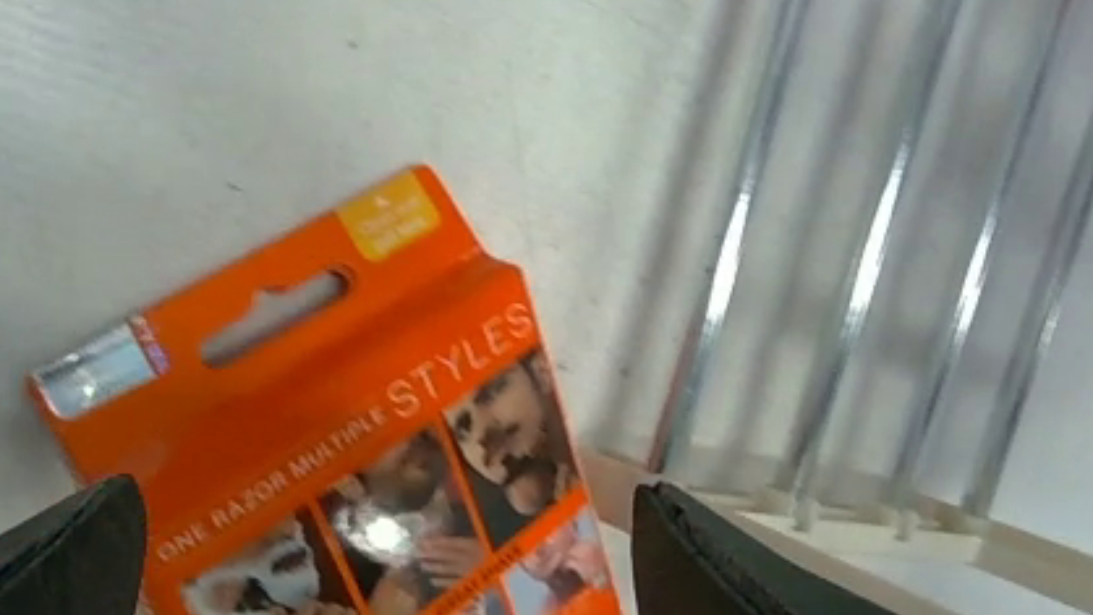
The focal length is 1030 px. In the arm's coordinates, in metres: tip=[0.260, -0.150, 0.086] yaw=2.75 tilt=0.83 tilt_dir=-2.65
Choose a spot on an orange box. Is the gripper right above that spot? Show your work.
Orange box: at (383, 597)
Going straight down, the gripper lands at: (216, 393)
Offset right in the picture ≈ 0.030 m
Offset up in the picture ≈ -0.047 m
Picture right, in the arm's axes = (cos(yaw), sin(yaw)) = (cos(2.75), sin(2.75)) = (-0.924, 0.382)
Picture up, in the arm's axes = (-sin(yaw), cos(yaw)) = (-0.382, -0.924)
Move = offset right × picture right + offset up × picture up = 0.030 × (-0.924, 0.382) + (-0.047) × (-0.382, -0.924) = (-0.010, 0.055) m
Goal = tip + move = (0.260, -0.150) + (-0.010, 0.055) = (0.250, -0.095) m
Length of the move = √((-0.010)² + 0.055²) = 0.056 m
Lined up (within 0.02 m)? 0.056 ≥ 0.02, so no
